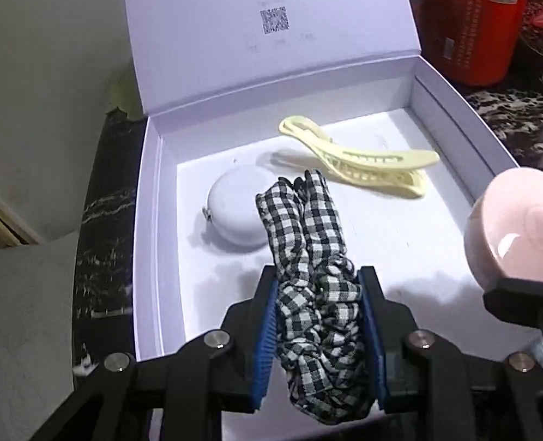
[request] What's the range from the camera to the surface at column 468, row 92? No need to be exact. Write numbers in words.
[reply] twenty-seven centimetres
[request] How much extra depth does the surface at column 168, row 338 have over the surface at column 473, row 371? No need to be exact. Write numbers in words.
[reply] eleven centimetres
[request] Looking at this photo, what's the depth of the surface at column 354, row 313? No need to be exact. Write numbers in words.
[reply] ten centimetres
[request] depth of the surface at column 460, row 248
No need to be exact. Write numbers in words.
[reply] nineteen centimetres
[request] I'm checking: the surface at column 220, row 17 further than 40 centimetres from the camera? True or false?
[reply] false
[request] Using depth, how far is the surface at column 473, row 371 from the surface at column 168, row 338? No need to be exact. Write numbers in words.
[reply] fifteen centimetres
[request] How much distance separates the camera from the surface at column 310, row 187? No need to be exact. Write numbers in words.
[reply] thirteen centimetres
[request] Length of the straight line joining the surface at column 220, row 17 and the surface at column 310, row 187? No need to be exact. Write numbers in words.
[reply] seventeen centimetres
